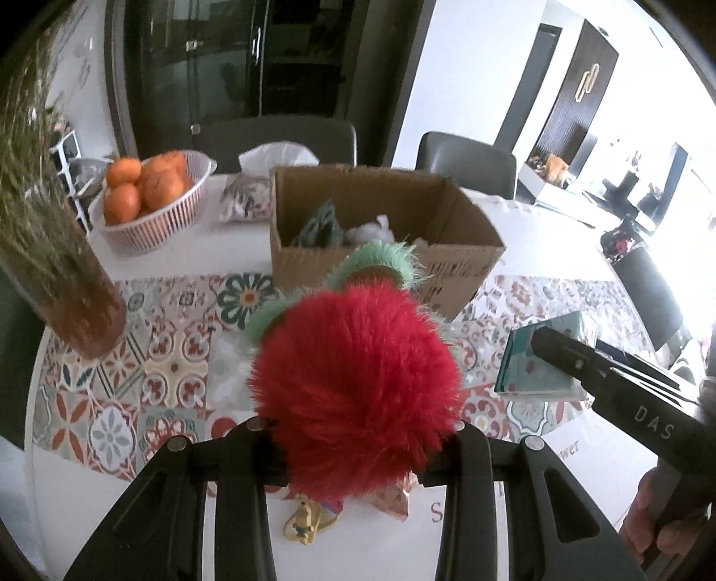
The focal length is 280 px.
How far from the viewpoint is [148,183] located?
0.988 ft

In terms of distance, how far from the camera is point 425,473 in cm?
6.6

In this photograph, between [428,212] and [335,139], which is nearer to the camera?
[428,212]

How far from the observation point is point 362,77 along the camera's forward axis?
3.638 feet

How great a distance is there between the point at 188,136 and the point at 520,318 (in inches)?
65.91

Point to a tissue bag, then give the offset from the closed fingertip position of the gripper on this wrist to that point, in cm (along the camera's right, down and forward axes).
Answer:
[251, 201], offset (-16.6, -20.0, 27.0)

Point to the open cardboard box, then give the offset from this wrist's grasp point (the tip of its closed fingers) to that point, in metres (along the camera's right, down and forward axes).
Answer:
(307, 267), offset (-0.037, -0.064, 0.082)

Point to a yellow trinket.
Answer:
[304, 523]

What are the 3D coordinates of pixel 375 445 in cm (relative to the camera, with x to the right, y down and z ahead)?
(0.5, 3.7, 6.4)

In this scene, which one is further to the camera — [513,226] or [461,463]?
[513,226]

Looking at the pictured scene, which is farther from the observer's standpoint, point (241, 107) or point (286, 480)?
point (241, 107)

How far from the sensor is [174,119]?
0.986 metres

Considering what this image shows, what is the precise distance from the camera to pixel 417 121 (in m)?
1.171

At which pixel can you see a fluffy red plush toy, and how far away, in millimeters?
(358, 385), 65 millimeters

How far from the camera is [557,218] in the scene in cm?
69.6

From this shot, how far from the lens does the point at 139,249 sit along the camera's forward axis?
13.78 inches

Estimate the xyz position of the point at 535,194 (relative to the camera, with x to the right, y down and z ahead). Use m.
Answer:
(1.750, -1.061, 2.082)

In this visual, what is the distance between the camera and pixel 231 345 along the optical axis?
306mm

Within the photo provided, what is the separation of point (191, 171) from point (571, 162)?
11.381ft

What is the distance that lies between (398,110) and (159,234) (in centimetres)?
126.1

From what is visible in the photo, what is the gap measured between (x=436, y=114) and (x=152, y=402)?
1.568m
